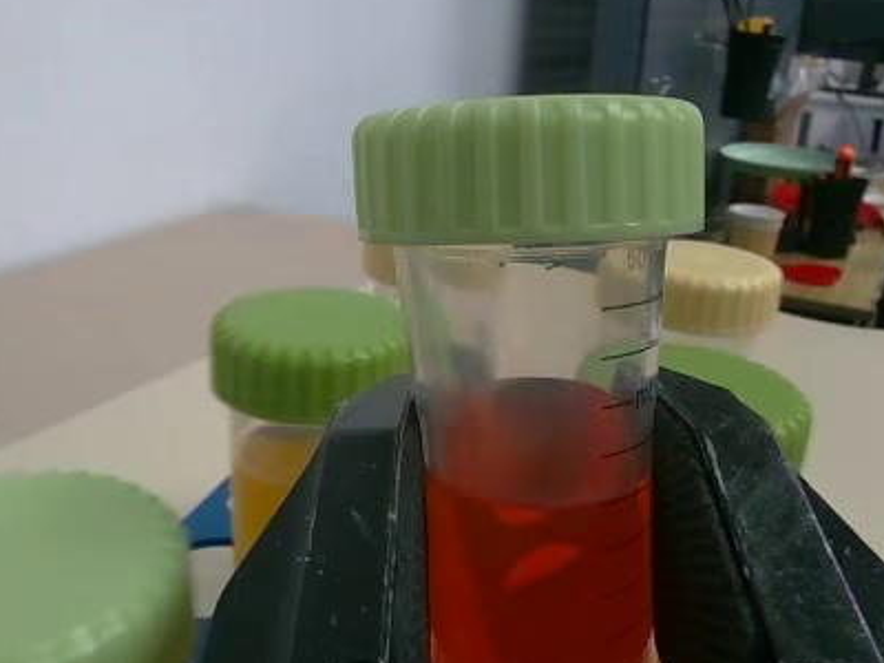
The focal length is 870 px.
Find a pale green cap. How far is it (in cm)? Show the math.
Location: (522, 171)
Endpoints: (354, 170), (703, 170)
Size in pixels = 703 - 354 = 349 px
Real size ≈ 3.1 cm
Depth = focal length · real size / size in pixels = 870 · 3.1 / 349 = 7.7 cm
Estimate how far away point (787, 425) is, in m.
0.123
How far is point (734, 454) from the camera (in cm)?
7.4
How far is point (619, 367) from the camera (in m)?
0.079
